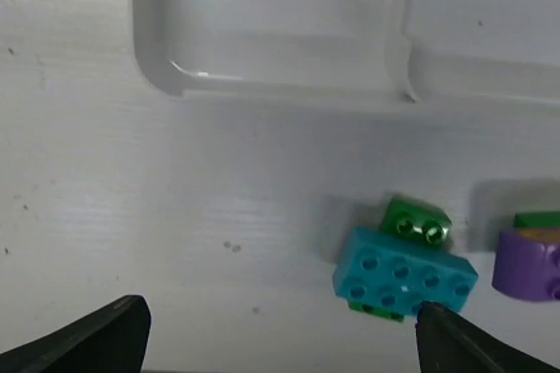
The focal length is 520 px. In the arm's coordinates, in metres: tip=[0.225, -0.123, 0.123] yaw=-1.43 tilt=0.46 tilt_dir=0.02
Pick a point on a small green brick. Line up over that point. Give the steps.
Small green brick: at (423, 226)
Spot straight below the gripper: (274, 186)
Error right in the picture: about 0.073 m
Error up in the picture: about -0.017 m
Picture right, in the arm's axes = (cos(yaw), sin(yaw)) = (cos(-1.43), sin(-1.43)) = (0.140, -0.990)
Picture up, in the arm's axes = (-sin(yaw), cos(yaw)) = (0.990, 0.140)
Move = error right * picture right + error up * picture up = 0.073 * (0.140, -0.990) + (-0.017) * (0.990, 0.140) = (-0.007, -0.075) m
Target = tip + move = (0.225, -0.123) + (-0.007, -0.075) = (0.218, -0.198) m
Distance to move = sqrt((-0.007)^2 + (-0.075)^2) = 0.075 m
Already lined up (within 0.02 m)? 0.075 >= 0.02, so no
